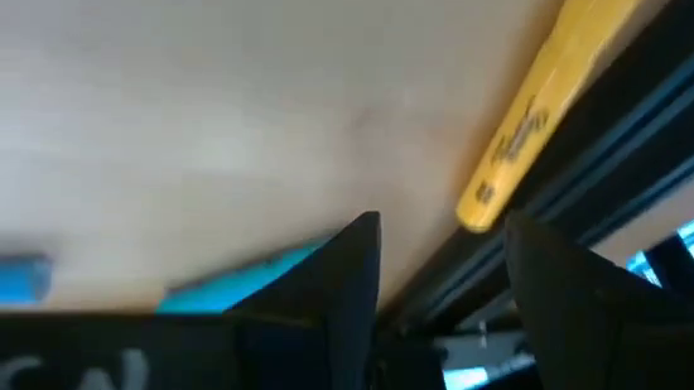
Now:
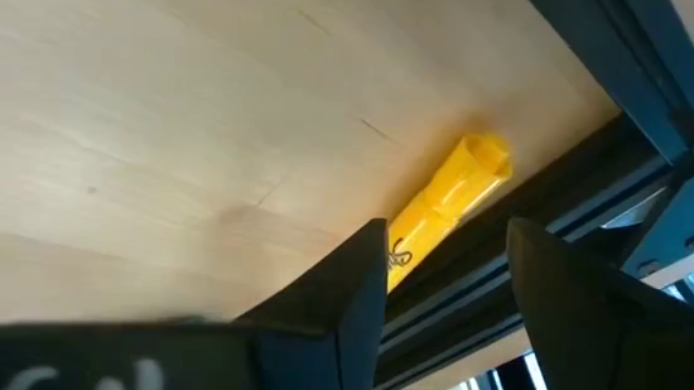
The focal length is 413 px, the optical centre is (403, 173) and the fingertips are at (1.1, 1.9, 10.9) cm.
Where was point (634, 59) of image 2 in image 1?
out of view
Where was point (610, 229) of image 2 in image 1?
out of view
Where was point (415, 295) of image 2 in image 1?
[553, 169]
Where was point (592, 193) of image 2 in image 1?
out of view
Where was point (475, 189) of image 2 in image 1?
[609, 15]
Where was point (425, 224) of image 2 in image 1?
[558, 70]
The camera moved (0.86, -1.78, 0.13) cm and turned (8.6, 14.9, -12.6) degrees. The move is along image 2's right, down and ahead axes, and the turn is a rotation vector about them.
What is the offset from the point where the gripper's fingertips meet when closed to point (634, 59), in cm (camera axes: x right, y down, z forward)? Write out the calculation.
In image 1: out of view, so can't triangulate
Estimated depth ≈ 9.6 cm
Right of the camera = (x - centre x) · depth / focal length = (634 - 403) · 9.6 / 413 = 5.4 cm
Down from the camera = (y - centre y) · depth / focal length = (59 - 173) · 9.6 / 413 = -2.6 cm
Offset = (right, down, depth) - fingertips = (5.4, -2.6, 9.6) - (1.1, 1.9, 10.9) = (4.3, -4.5, -1.3) cm
Between the fingers? no
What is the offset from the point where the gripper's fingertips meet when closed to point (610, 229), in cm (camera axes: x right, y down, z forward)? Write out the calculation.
In image 1: out of view, so can't triangulate
Estimated depth ≈ 14.7 cm
Right of the camera = (x - centre x) · depth / focal length = (610 - 403) · 14.7 / 413 = 7.4 cm
Down from the camera = (y - centre y) · depth / focal length = (229 - 173) · 14.7 / 413 = 2.0 cm
Offset = (right, down, depth) - fingertips = (7.4, 2.0, 14.7) - (1.1, 1.9, 10.9) = (6.3, 0.1, 3.8) cm
Between the fingers? no
